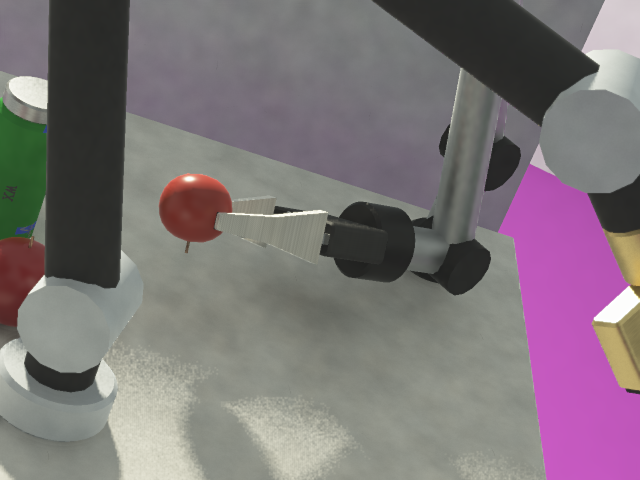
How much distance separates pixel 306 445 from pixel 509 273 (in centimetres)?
44.0

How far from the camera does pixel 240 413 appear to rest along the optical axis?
159.4 centimetres

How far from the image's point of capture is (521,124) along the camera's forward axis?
2.084 meters

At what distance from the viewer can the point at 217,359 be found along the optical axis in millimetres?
1648

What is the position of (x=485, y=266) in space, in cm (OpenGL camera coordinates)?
(15.1, -2.4, -181.3)

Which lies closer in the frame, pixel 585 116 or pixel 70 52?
pixel 585 116

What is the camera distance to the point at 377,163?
2109 mm

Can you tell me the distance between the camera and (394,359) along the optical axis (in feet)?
5.729

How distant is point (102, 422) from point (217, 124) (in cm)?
65.0

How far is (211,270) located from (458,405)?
25.0 cm

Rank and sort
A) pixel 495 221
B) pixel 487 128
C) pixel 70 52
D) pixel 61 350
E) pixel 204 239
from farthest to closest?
pixel 495 221, pixel 487 128, pixel 204 239, pixel 61 350, pixel 70 52

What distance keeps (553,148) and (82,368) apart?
1.303ft

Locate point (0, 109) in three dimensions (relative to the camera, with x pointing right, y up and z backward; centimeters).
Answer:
(-26.2, 10.7, -162.9)

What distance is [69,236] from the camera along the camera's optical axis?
4.642 feet

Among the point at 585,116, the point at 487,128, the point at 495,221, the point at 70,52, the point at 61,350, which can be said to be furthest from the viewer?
the point at 495,221

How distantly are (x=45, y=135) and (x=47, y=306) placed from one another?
0.781 feet

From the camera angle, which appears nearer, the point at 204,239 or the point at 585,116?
the point at 585,116

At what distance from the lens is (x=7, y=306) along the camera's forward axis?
1549mm

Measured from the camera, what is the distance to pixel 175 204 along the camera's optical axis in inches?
63.34

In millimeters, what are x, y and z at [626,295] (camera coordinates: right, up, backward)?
(204, -37, -1322)

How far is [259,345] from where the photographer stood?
1689mm

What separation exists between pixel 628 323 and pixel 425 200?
0.842m
